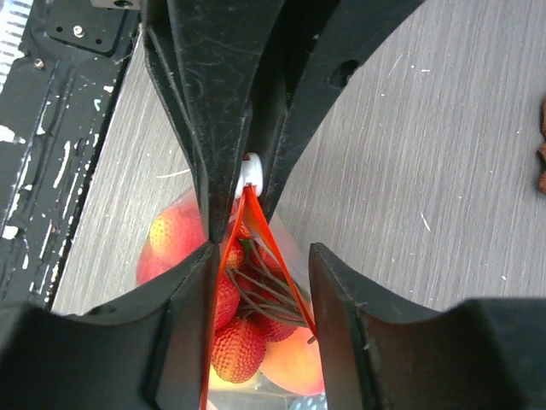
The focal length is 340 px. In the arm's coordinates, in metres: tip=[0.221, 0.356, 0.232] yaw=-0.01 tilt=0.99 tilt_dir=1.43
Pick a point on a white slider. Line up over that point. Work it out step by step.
White slider: at (251, 175)
Going straight down, the gripper lands at: (227, 245)
Error right in the image ≈ -0.011 m (measured parallel to the ground, though from here the point appears right of the landing spot)
Error up in the image ≈ 0.025 m
Image right, in the arm's axes = (cos(yaw), sin(yaw)) = (cos(-0.01), sin(-0.01)) = (1.000, -0.010)
Image up, in the arm's axes = (-sin(yaw), cos(yaw)) = (0.010, 1.000)
Move = error right × image right + error up × image up = -0.011 × (1.000, -0.010) + 0.025 × (0.010, 1.000) = (-0.011, 0.025) m
New position = tip + move = (0.221, 0.356) + (-0.011, 0.025) = (0.210, 0.381) m
Length of the move = √((-0.011)² + 0.025²) = 0.027 m
Lined up before the move (within 0.02 m)? 0.027 ≥ 0.02, so no
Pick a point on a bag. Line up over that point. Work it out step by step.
Bag: at (281, 332)
Going straight down, the gripper lands at: (227, 245)
Error right in the image ≈ 0.022 m
Error up in the image ≈ -0.053 m
Image right, in the arm's axes = (cos(yaw), sin(yaw)) = (cos(-0.01), sin(-0.01)) = (1.000, -0.010)
Image up, in the arm's axes = (-sin(yaw), cos(yaw)) = (0.010, 1.000)
Move = error right × image right + error up × image up = 0.022 × (1.000, -0.010) + (-0.053) × (0.010, 1.000) = (0.021, -0.053) m
New position = tip + move = (0.221, 0.356) + (0.021, -0.053) = (0.242, 0.303) m
Length of the move = √(0.021² + (-0.053)²) = 0.057 m
Lined up before the move (within 0.02 m)? 0.057 ≥ 0.02, so no
